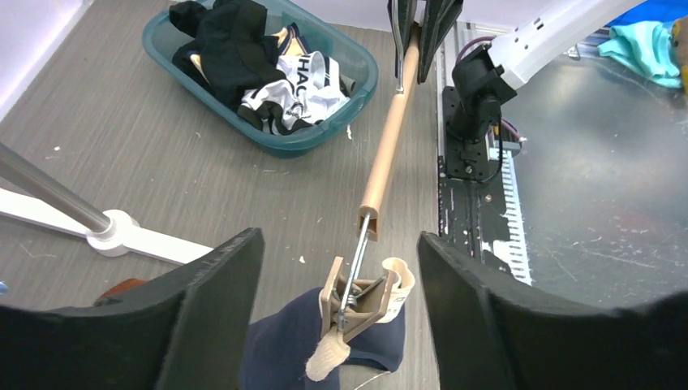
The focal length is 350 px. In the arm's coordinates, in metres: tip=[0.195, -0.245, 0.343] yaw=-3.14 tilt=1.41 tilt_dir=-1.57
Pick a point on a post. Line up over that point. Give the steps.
Post: pixel (20, 171)
Spot straight below the gripper: (328, 347)
Gap right in the picture ≈ -0.285 m
Gap up in the picture ≈ 0.118 m
Picture right, in the arm's axes = (cos(yaw), sin(yaw)) = (cos(-3.14), sin(-3.14)) = (-1.000, -0.002)
Picture up, in the arm's axes = (-sin(yaw), cos(yaw)) = (0.002, -1.000)
Move = gap right * picture right + gap up * picture up = -0.285 * (-1.000, -0.002) + 0.118 * (0.002, -1.000) = (0.285, -0.117) m
Target = tip + move = (0.195, -0.245) + (0.285, -0.117) = (0.480, -0.362) m
Distance to move = sqrt(0.285^2 + (-0.117)^2) = 0.308 m
Lined up before moving (within 0.02 m)? 0.308 >= 0.02, so no
